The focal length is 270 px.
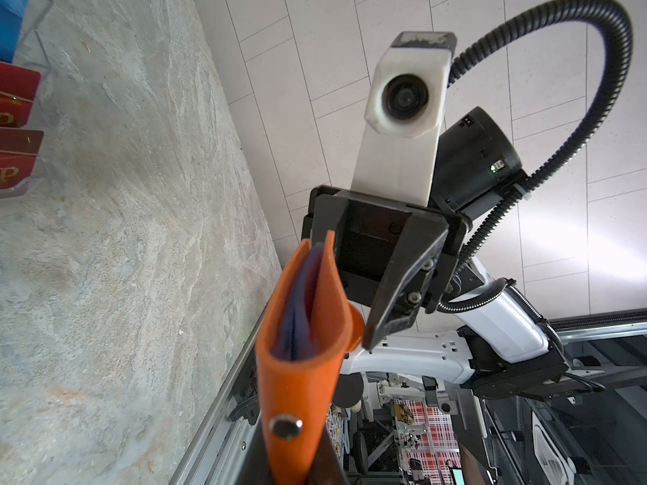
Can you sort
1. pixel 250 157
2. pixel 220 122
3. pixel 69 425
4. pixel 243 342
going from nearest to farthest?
1. pixel 69 425
2. pixel 243 342
3. pixel 220 122
4. pixel 250 157

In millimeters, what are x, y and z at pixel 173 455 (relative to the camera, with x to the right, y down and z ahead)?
(-156, 208, 253)

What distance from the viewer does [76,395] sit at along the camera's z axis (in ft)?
0.596

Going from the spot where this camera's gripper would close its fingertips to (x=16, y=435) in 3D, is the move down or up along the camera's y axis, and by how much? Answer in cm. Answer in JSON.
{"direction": "down", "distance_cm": 6.0}

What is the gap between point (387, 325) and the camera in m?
0.142

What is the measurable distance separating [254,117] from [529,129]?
1.952 feet

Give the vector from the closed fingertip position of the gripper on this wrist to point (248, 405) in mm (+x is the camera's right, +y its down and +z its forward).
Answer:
(-97, 164, 278)

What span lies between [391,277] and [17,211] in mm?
264

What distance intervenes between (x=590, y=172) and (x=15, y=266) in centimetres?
89.3

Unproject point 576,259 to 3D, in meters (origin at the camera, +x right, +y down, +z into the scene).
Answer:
(0.556, 0.038, 0.682)

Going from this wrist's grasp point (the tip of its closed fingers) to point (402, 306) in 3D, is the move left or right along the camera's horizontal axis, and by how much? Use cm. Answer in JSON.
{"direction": "right", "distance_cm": 5.9}

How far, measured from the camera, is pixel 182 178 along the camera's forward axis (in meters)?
0.375

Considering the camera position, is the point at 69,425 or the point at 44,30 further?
the point at 44,30

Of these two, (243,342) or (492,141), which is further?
(243,342)

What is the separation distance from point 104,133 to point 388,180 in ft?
0.962

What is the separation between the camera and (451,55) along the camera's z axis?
0.444ft

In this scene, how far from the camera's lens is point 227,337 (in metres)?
0.395

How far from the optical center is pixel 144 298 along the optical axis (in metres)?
0.265

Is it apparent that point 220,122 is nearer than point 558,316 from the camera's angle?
Yes

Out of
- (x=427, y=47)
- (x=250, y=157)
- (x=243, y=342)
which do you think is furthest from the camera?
(x=250, y=157)

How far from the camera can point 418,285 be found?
166 millimetres

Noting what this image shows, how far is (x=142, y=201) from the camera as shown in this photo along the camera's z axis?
29.5 centimetres

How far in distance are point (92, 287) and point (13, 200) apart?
0.082 meters

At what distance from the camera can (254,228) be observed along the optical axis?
58.6 cm

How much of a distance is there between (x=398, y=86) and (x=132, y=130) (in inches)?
12.33

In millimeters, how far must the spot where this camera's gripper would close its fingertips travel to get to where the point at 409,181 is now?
141

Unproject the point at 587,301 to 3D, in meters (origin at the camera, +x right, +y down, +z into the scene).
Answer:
(0.603, 0.130, 0.704)
